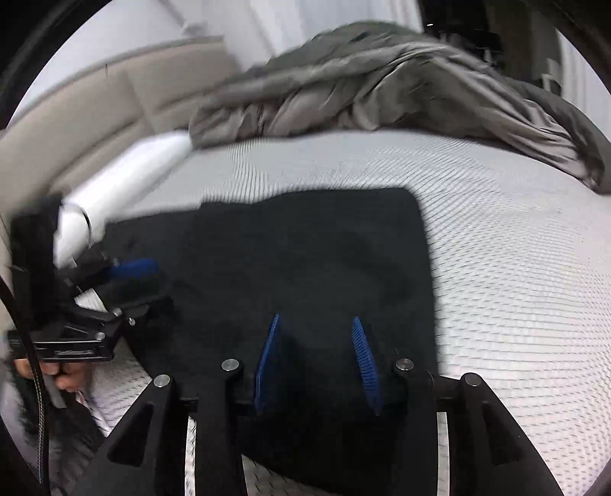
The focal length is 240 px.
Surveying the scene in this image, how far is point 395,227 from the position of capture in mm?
239

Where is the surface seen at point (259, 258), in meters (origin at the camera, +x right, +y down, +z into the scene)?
(-0.054, -0.001, 0.233)

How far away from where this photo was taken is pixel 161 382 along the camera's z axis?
61 millimetres

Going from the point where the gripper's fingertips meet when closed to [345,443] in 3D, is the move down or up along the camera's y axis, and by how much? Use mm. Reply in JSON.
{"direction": "down", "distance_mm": 77}

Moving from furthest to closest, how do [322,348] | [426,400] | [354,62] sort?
[354,62], [322,348], [426,400]

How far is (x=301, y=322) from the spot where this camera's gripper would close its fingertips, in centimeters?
5.0

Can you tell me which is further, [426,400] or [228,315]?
[228,315]

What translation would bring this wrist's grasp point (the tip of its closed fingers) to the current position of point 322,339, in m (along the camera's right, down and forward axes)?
(0.007, 0.023, 0.034)

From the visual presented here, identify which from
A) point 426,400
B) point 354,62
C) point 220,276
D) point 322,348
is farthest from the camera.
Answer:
point 354,62

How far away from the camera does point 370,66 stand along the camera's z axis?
0.41m

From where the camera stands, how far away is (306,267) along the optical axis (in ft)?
0.71

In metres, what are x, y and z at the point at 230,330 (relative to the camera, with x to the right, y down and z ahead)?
(-0.069, 0.060, 0.181)

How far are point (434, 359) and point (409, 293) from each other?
6.0cm

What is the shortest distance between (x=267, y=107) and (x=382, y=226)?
0.56m

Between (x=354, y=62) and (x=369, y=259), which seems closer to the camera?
(x=369, y=259)

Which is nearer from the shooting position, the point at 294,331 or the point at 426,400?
the point at 426,400

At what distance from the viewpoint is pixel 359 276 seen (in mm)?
201

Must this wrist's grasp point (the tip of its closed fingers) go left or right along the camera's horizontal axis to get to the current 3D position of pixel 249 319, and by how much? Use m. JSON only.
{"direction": "left", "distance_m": 0.054}

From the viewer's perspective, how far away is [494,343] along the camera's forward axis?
0.448 ft

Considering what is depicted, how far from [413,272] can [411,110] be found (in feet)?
1.88

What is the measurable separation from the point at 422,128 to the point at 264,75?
0.48 m

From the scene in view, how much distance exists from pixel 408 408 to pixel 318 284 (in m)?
0.15

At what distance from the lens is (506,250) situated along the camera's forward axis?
201mm

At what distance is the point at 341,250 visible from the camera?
8.70 inches

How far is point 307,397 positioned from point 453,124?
73.3cm

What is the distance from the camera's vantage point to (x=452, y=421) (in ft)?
0.18

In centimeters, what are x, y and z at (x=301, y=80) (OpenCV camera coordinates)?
(-2.9, -45.8, 46.8)
